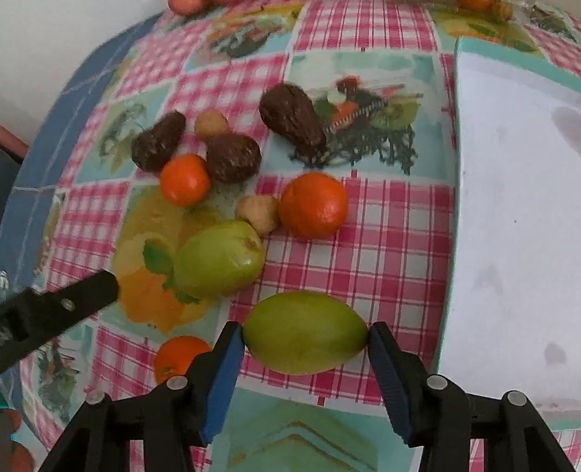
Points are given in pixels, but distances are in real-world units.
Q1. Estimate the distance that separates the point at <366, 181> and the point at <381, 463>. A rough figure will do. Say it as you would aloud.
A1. Sixteen centimetres.

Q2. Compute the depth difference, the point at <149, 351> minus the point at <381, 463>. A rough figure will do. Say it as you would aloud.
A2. Six centimetres.

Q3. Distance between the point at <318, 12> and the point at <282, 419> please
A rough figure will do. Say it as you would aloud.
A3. Thirty-five centimetres.

